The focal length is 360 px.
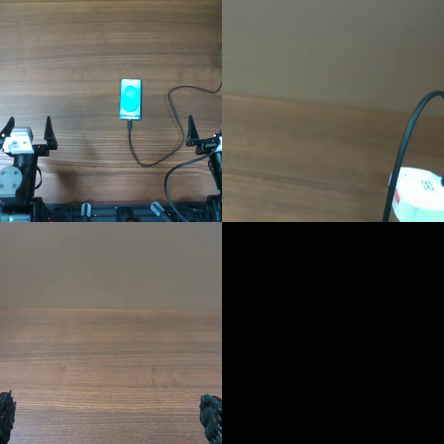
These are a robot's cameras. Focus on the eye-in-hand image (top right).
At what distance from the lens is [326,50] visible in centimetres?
61.7

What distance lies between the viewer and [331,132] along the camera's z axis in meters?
0.563

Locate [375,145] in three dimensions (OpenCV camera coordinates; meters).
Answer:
(0.058, 0.050, 0.551)

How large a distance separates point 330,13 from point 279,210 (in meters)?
0.339

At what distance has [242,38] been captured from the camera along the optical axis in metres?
0.594

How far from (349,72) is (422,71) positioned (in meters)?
0.119

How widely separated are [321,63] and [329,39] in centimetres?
4.4

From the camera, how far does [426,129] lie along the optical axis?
2.074 feet

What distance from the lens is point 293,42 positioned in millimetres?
606

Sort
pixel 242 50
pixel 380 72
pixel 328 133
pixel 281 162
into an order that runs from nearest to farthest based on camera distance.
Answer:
pixel 281 162 → pixel 328 133 → pixel 242 50 → pixel 380 72

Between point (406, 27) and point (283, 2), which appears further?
point (406, 27)

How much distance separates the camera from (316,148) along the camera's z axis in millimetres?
514

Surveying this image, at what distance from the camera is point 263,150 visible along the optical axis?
0.482 m

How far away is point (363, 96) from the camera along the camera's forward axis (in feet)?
2.163

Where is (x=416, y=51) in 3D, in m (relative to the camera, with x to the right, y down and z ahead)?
(0.130, -0.097, 0.634)

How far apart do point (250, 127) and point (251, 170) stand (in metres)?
0.111

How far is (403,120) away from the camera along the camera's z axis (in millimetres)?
649

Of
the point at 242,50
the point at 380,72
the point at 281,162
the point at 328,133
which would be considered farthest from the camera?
the point at 380,72

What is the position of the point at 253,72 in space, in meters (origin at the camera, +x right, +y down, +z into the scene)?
(-0.139, -0.067, 0.621)

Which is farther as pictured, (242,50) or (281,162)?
(242,50)

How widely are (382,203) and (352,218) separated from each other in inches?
1.89

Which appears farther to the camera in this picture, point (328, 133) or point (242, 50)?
point (242, 50)

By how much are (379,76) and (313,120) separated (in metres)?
0.141
